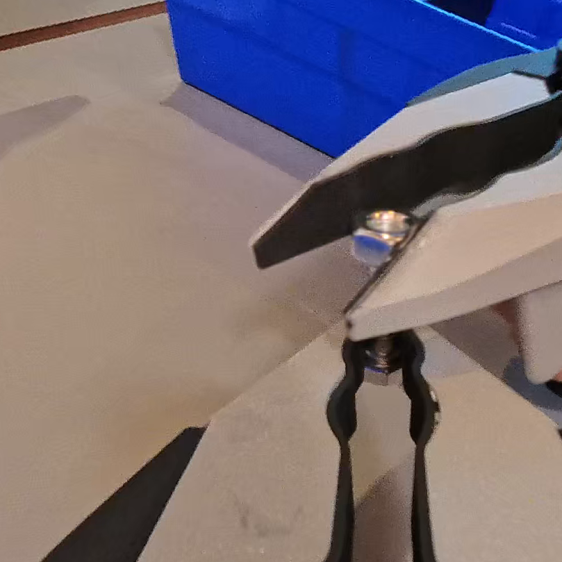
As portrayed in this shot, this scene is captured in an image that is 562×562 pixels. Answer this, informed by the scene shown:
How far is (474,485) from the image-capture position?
0.08m

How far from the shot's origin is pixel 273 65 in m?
0.36

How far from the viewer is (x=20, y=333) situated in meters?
0.25

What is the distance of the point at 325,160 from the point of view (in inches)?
14.51

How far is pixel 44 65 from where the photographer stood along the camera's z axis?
429mm

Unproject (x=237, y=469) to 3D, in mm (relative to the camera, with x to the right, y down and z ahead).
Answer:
(-6, 30, 85)

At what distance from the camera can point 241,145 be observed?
1.229ft

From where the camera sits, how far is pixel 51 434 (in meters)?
0.21

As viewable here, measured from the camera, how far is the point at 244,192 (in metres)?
0.34

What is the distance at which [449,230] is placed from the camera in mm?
104

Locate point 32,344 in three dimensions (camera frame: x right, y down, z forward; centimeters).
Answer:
(-9.3, 2.8, 24.1)
